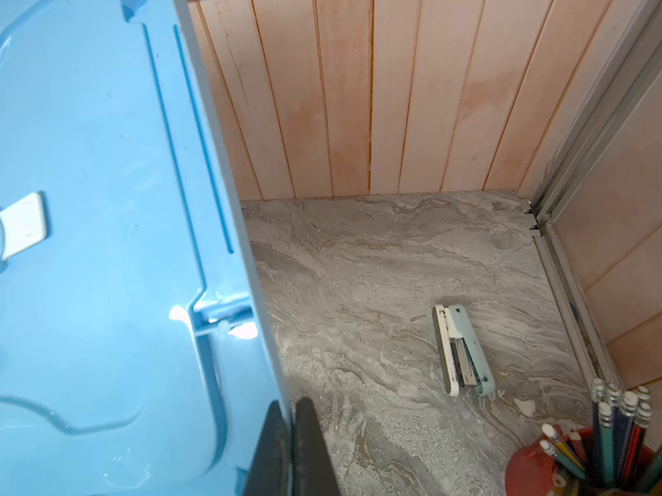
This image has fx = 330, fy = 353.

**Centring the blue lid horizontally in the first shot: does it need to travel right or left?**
Right.

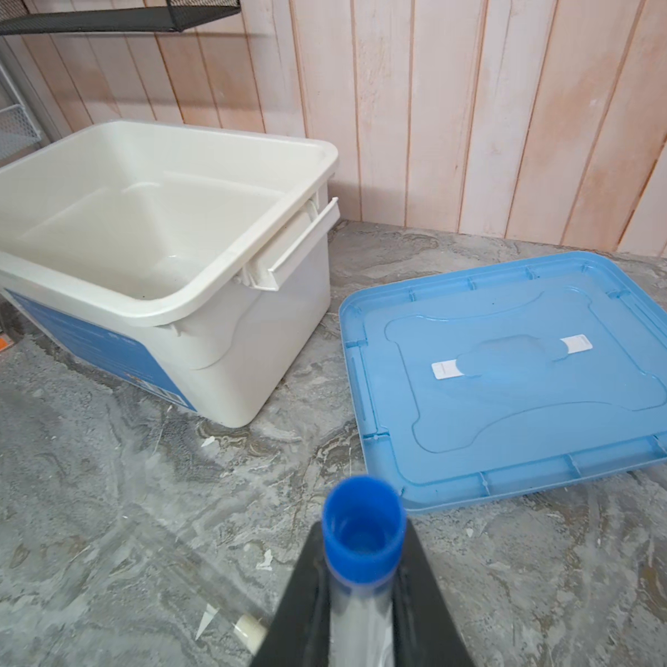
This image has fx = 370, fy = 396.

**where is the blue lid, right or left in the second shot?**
Right.

